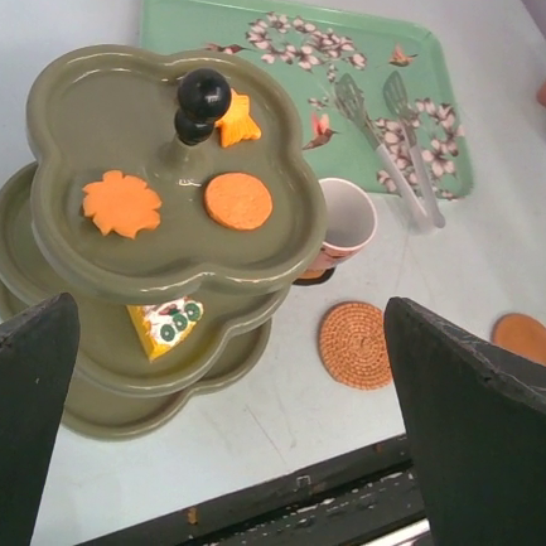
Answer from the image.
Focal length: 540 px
Would the round orange pastry @ (236,192) go between two walls 100 mm apart? Return a boolean.
Answer: True
Distance of the pinkish cup @ (351,211) from the lens (mm)?
Answer: 561 mm.
Depth-wise, the woven brown coaster @ (354,360) or the yellow-orange pastry @ (165,322): which comes first?
Answer: The yellow-orange pastry.
